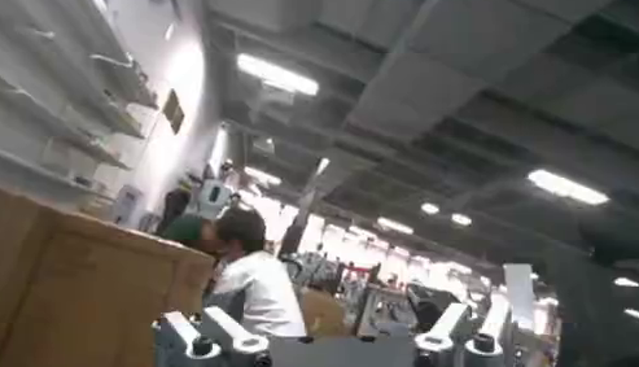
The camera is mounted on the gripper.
What's the camera depth reading for the spot at pixel (161, 256)?
Answer:
5.2 ft.
What's the camera depth reading for the wooden box seen at (34, 300)?
Answer:
4.0 ft.
What's the camera depth reading for the spot at pixel (9, 352)?
Answer:
3.8 ft.
What's the camera depth reading for the spot at pixel (517, 297)?
Answer:
6.8 ft.
What's the camera depth reading for the spot at pixel (51, 249)?
Answer:
4.0 ft.
What's the camera depth reading for the spot at pixel (18, 346)?
Answer:
3.9 ft.
Tell me which of the spot at pixel (153, 247) and the spot at pixel (75, 278) is more distant from the lens.
Answer:
The spot at pixel (153, 247).
Tell me the distance between the spot at pixel (75, 278) and the spot at pixel (18, 346).
Answer:
0.8 ft.
